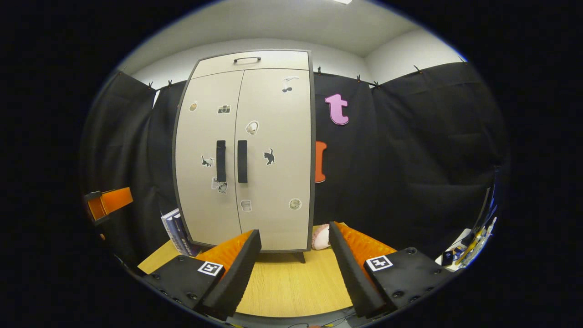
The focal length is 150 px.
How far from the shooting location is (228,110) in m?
0.45

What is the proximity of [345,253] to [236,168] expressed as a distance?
0.45 m

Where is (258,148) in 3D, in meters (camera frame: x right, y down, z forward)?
(-0.112, -0.070, 0.469)

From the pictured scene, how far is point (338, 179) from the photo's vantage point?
1127 millimetres

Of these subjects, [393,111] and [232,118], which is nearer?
[232,118]

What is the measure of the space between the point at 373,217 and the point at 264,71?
1.38m

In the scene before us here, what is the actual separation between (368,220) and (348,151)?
74.0 cm

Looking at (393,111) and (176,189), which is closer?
(176,189)

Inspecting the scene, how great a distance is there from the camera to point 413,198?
740mm

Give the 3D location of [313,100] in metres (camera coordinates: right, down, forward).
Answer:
(0.073, -0.268, 0.467)

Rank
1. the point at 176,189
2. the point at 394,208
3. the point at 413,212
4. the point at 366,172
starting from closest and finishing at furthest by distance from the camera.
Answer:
the point at 176,189, the point at 413,212, the point at 394,208, the point at 366,172

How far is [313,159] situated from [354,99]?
0.97 metres

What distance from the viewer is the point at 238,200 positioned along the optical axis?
1.584 ft

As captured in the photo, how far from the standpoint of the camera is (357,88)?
104.1cm

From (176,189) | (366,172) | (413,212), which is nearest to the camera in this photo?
(176,189)

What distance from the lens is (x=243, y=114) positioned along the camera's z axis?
17.82 inches

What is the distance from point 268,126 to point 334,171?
79.0 cm

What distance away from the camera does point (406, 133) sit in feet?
2.61

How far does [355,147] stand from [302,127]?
793 millimetres

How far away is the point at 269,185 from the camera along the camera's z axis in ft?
1.59

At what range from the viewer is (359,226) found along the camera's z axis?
120.5 cm

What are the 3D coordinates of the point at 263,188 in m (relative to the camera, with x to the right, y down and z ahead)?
(-0.099, 0.082, 0.486)

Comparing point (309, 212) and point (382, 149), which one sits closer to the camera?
point (309, 212)
